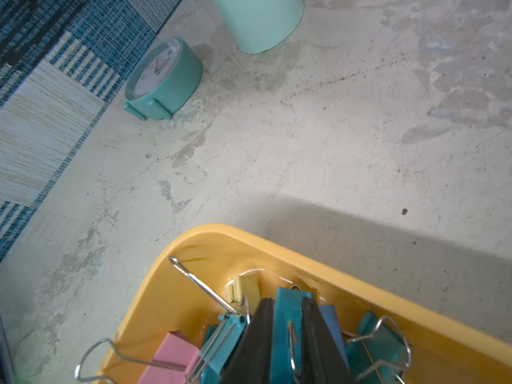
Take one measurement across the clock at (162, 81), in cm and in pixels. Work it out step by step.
Real span ≈ 13.3 cm
Endpoints: (133, 115), (191, 50)
Apparent span = √((191 - 133)² + (115 - 50)²) = 87 px
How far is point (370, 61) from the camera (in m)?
0.214
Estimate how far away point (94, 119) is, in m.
0.495
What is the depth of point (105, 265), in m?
0.265
